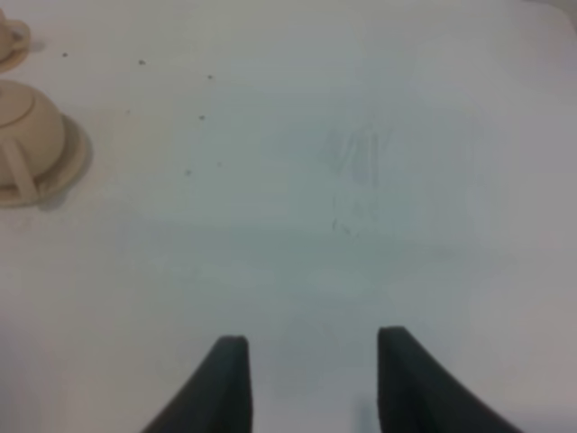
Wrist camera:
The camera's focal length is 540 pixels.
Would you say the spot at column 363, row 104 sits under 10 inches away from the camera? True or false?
False.
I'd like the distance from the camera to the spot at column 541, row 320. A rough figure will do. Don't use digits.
Fifteen inches.
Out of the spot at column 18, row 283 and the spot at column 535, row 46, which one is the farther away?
The spot at column 535, row 46.
